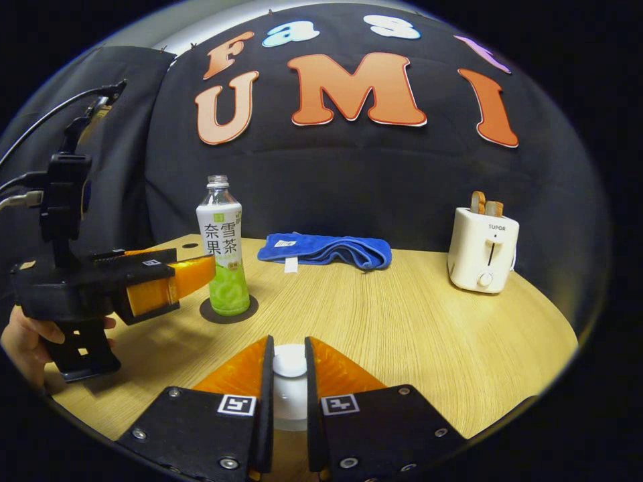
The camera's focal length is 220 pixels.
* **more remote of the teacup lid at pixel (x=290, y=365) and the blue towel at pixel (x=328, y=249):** The blue towel.
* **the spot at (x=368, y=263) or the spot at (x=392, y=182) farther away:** The spot at (x=392, y=182).
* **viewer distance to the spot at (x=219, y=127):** 60.9 cm.
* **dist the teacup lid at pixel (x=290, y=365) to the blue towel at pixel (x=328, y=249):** 41.7 cm.
